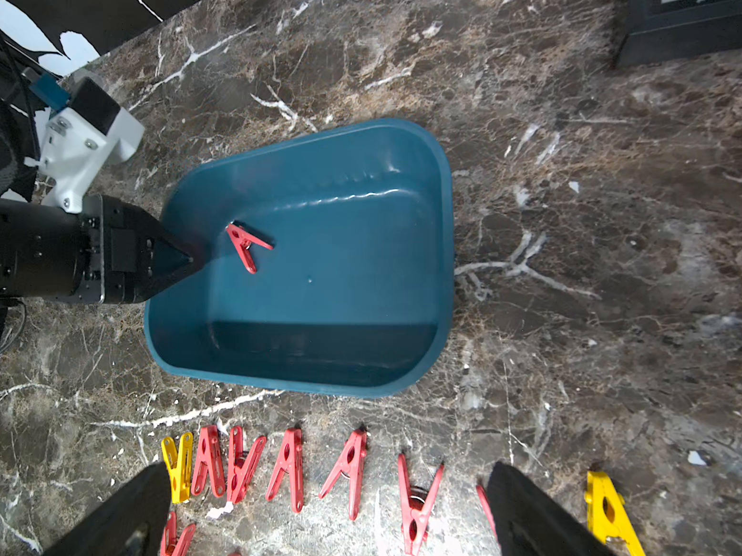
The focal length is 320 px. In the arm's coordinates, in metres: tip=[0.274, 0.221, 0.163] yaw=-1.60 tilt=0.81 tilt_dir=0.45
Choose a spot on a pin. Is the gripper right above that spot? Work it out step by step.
Pin: pixel (246, 244)
Spot straight below the gripper: (422, 420)
Error right in the picture ≈ -0.154 m
Error up in the picture ≈ 0.143 m
Picture right, in the arm's axes = (cos(yaw), sin(yaw)) = (cos(-1.60), sin(-1.60)) = (-0.029, -1.000)
Picture up, in the arm's axes = (-sin(yaw), cos(yaw)) = (1.000, -0.029)
Move = error right × picture right + error up × picture up = -0.154 × (-0.029, -1.000) + 0.143 × (1.000, -0.029) = (0.147, 0.150) m
Target = tip + move = (0.274, 0.221) + (0.147, 0.150) = (0.421, 0.371) m
Length of the move = √(0.147² + 0.150²) = 0.210 m
Lined up (within 0.02 m)? 0.210 ≥ 0.02, so no
